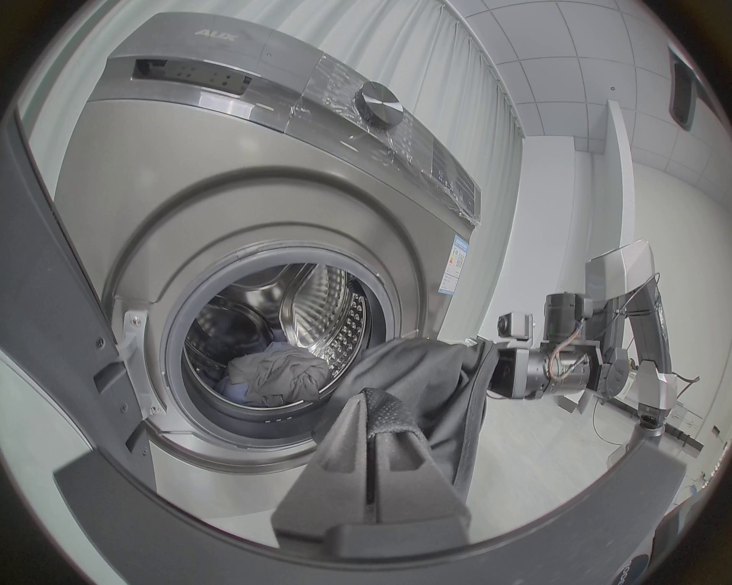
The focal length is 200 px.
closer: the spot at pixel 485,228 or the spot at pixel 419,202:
The spot at pixel 419,202.
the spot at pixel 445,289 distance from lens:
363 millimetres.
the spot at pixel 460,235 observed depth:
341 millimetres.
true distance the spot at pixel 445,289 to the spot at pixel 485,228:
1622 millimetres.
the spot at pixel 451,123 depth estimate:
970 millimetres.
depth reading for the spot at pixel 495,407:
978 millimetres.
